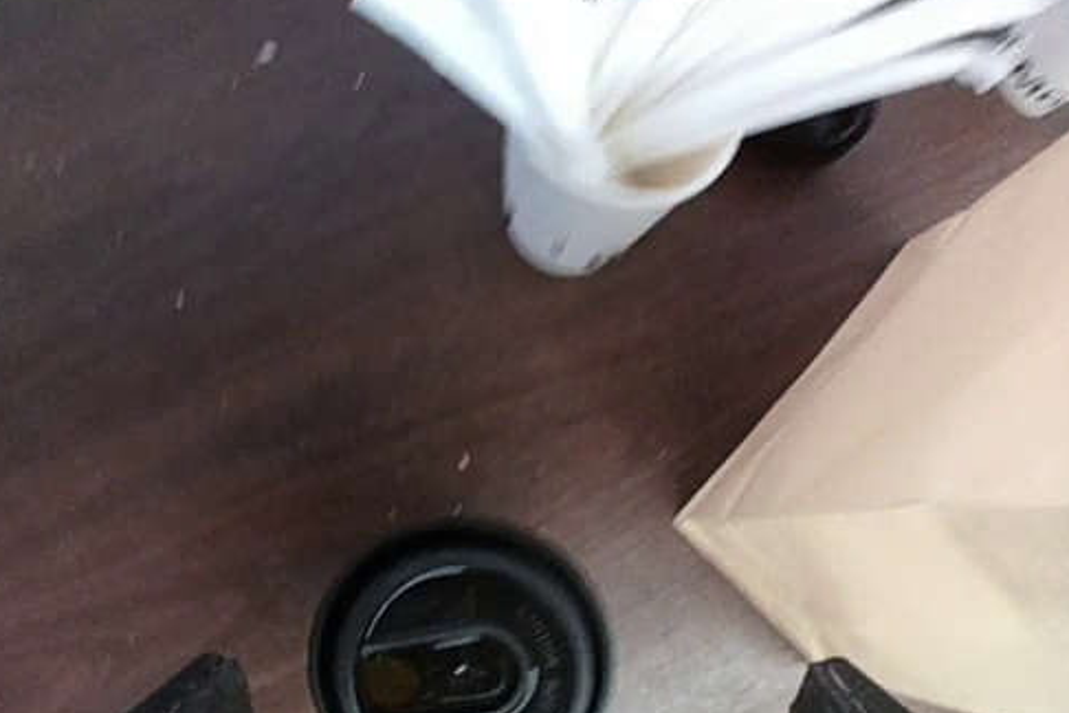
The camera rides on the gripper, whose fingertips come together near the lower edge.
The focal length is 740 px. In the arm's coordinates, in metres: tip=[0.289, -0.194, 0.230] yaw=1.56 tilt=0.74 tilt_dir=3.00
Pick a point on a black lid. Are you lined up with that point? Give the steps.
Black lid: at (460, 643)
Where the gripper would land if lowered straight down: (475, 626)
Offset right in the picture ≈ -0.004 m
Offset up in the picture ≈ -0.005 m
Picture right, in the arm's axes = (cos(yaw), sin(yaw)) = (cos(1.56), sin(1.56)) = (0.011, 1.000)
Picture up, in the arm's axes = (-sin(yaw), cos(yaw)) = (-1.000, 0.011)
Move = offset right × picture right + offset up × picture up = -0.004 × (0.011, 1.000) + (-0.005) × (-1.000, 0.011) = (0.005, -0.004) m
New position = tip + move = (0.289, -0.194) + (0.005, -0.004) = (0.294, -0.198) m
Distance to move = √(0.005² + (-0.004)²) = 0.006 m
Lined up (within 0.02 m)? 0.006 < 0.02, so yes
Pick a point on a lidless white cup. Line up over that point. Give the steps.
Lidless white cup: at (568, 225)
Where the gripper would land if lowered straight down: (475, 626)
Offset right in the picture ≈ 0.034 m
Offset up in the picture ≈ 0.142 m
Picture right, in the arm's axes = (cos(yaw), sin(yaw)) = (cos(1.56), sin(1.56)) = (0.011, 1.000)
Picture up, in the arm's axes = (-sin(yaw), cos(yaw)) = (-1.000, 0.011)
Move = offset right × picture right + offset up × picture up = 0.034 × (0.011, 1.000) + 0.142 × (-1.000, 0.011) = (-0.142, 0.036) m
New position = tip + move = (0.289, -0.194) + (-0.142, 0.036) = (0.147, -0.158) m
Distance to move = √((-0.142)² + 0.036²) = 0.146 m
Lined up before moving (within 0.02 m)? 0.146 ≥ 0.02, so no
